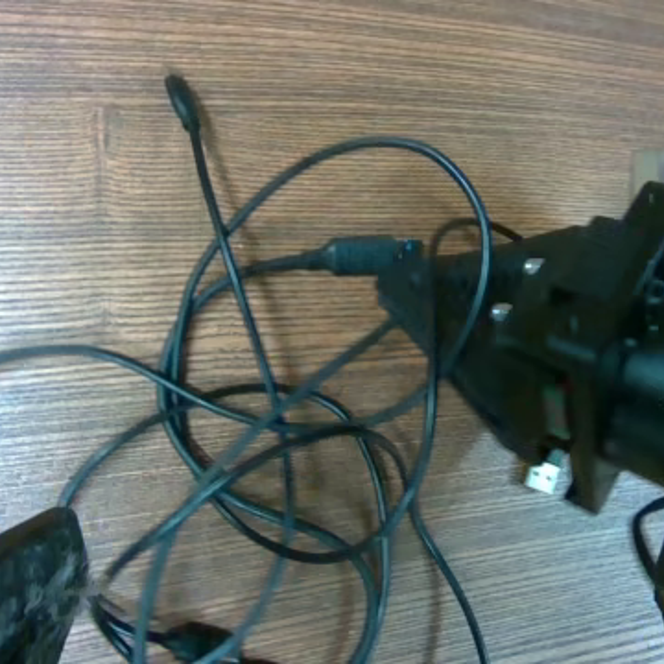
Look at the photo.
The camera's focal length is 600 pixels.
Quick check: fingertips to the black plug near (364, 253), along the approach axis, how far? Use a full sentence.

For the fingertips to be even with the black plug near (364, 253), the arm must advance 15.6 centimeters.

